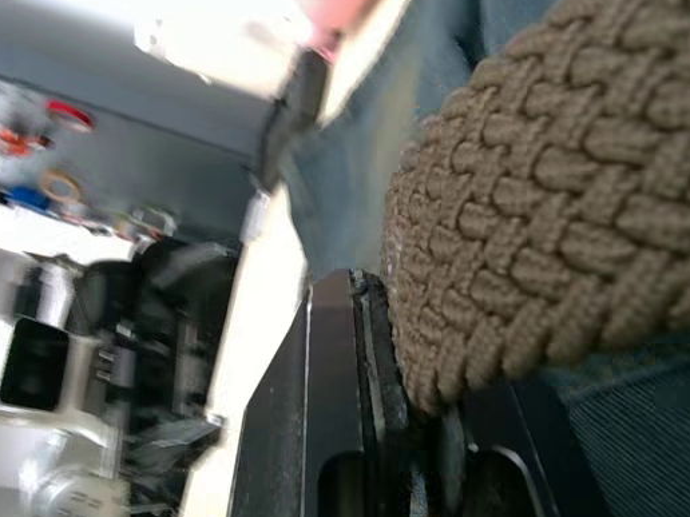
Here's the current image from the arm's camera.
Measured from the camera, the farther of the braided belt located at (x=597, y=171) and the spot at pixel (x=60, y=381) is the spot at pixel (x=60, y=381).
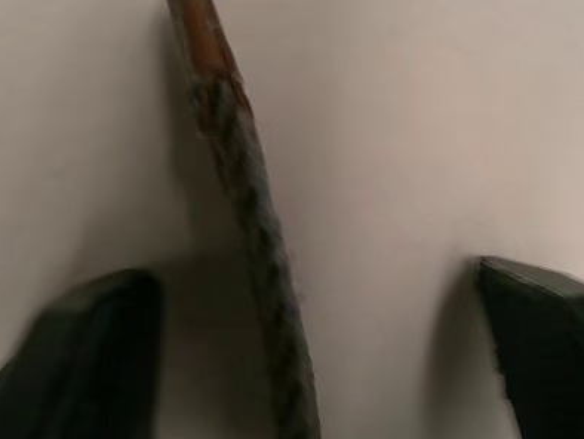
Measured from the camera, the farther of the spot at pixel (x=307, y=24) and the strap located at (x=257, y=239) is the spot at pixel (x=307, y=24).
